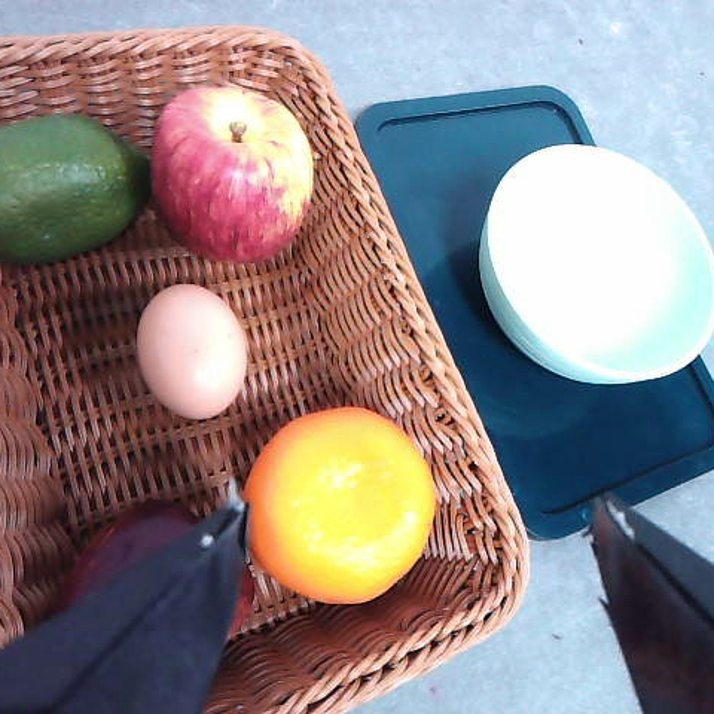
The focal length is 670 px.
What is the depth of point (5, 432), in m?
0.259
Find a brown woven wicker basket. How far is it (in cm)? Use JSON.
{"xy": [23, 430], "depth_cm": 27.1}
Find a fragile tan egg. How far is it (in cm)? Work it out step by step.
Location: (192, 351)
Edge pixels: (192, 284), (192, 418)
Span in pixels = 418 - 284 = 134 px
Actual span ≈ 5.8 cm
Distance from the camera = focal length * actual span / span in pixels = 670 * 5.8 / 134 = 29.0 cm
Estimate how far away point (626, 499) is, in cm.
37.6
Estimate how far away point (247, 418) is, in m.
0.316
